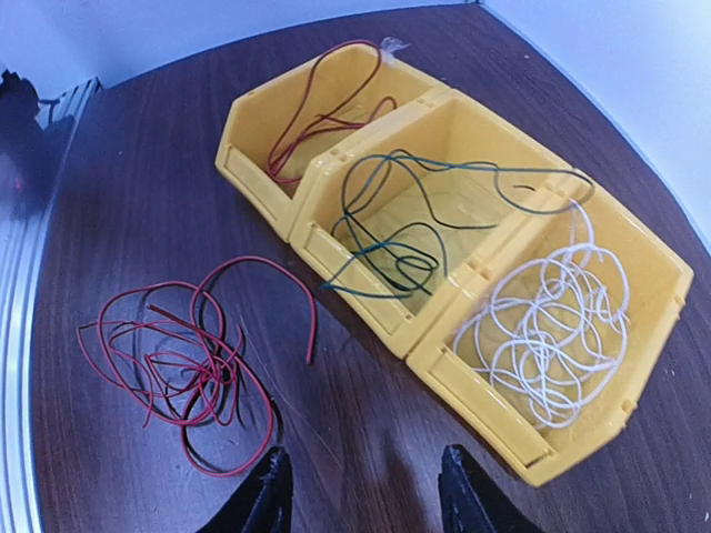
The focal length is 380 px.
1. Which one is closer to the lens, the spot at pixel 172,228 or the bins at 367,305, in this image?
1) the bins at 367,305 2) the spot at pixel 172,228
1) the bins at 367,305
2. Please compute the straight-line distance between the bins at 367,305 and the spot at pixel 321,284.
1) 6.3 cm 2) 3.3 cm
1) 6.3 cm
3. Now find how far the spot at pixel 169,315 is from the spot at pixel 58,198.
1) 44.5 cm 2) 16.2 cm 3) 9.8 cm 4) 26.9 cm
4) 26.9 cm
